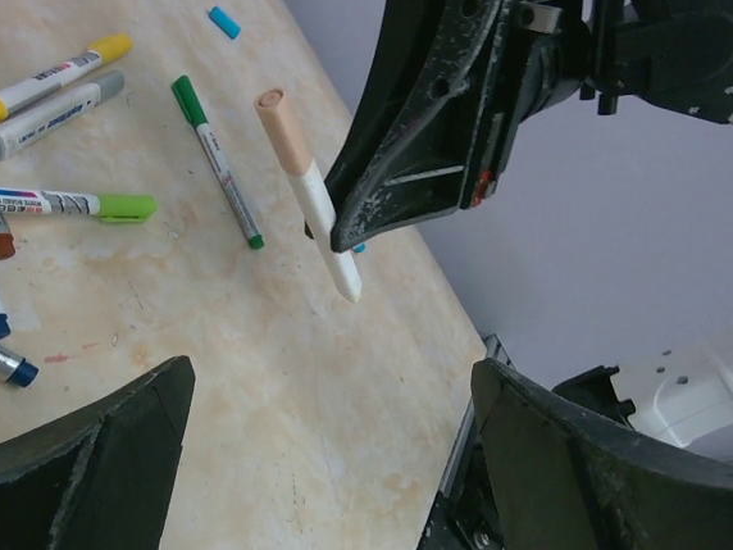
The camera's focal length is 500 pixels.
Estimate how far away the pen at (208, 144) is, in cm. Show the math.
Physical size ≈ 14.0 cm
Endpoints: (178, 79), (257, 249)
Size in the image = √((257 - 178)² + (249 - 79)²) = 187 px
Depth = focal length × physical size / size in the image = 500 × 14.0 / 187 = 37.4 cm
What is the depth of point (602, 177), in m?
0.639
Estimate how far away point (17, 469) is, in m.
0.069
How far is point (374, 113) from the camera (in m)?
0.224
